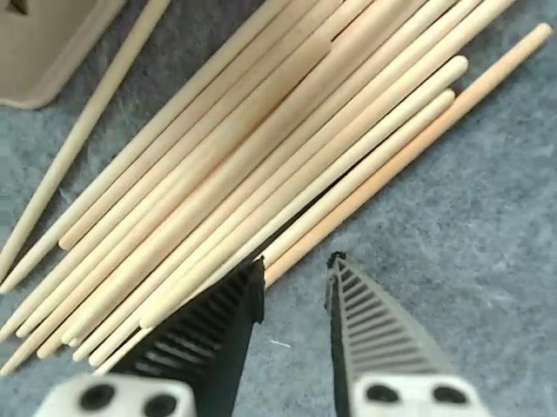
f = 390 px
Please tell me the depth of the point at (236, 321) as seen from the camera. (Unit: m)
I'd say 0.101m.
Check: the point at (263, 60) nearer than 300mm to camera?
yep
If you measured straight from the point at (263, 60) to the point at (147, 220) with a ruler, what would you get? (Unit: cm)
Straight line: 7.0cm.
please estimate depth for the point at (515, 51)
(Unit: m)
Looks like 0.116m.
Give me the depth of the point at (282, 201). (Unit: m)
The depth is 0.135m.
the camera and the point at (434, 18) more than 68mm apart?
yep
